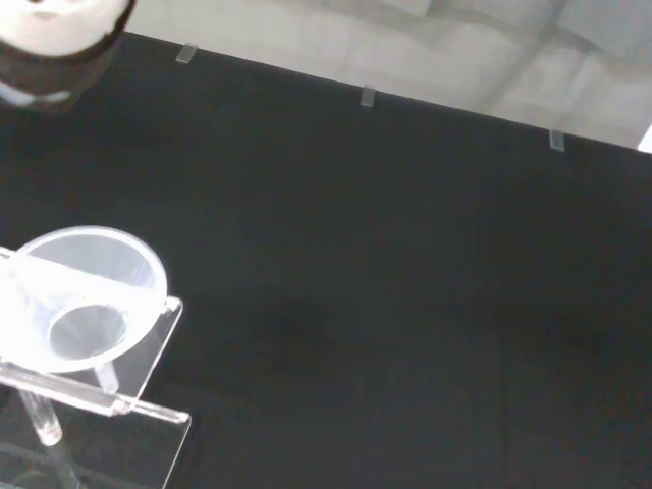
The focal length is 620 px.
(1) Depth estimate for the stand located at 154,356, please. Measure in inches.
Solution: 14.2
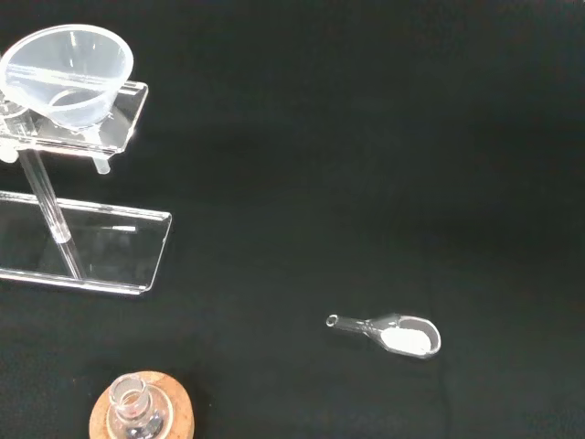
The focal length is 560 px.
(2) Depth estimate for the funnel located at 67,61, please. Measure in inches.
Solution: 16.8
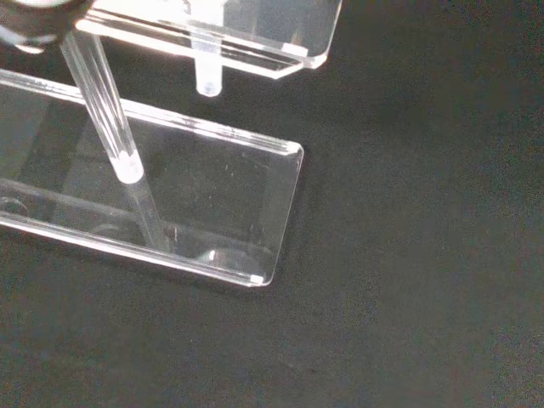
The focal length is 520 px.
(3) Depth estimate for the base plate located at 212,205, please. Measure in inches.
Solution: 12.5
